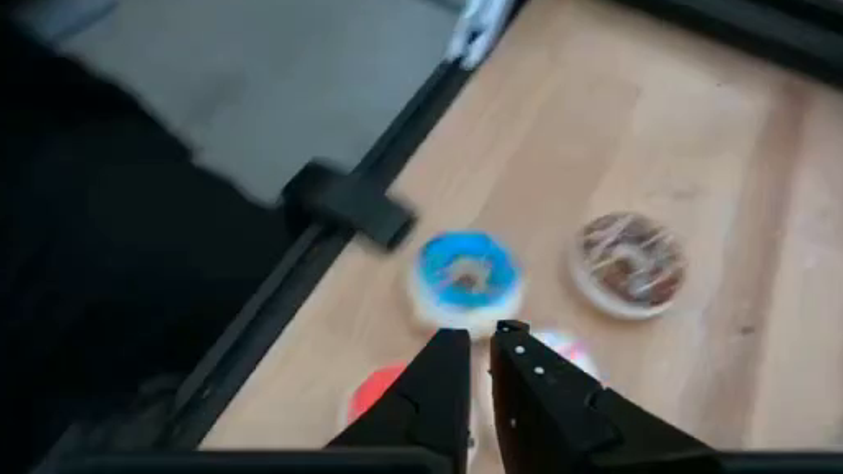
* **the black frame rail distance from lens:** 22.3cm.
* **the brown mini at (633, 259) - width:** 4.6cm.
* **sensor-to-blue mini at (466, 269) distance:** 20.4cm.
